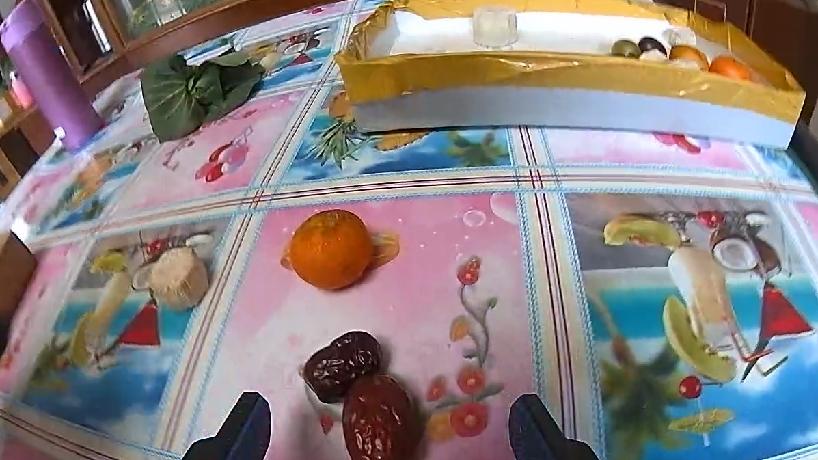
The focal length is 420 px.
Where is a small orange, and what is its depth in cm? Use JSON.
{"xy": [331, 249], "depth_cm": 15.5}
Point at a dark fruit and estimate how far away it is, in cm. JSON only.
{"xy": [354, 354], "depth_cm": 13.3}
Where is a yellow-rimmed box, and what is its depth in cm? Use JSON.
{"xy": [415, 67], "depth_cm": 18.9}
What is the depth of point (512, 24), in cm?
27.9
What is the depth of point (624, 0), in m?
0.266
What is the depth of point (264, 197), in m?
0.220
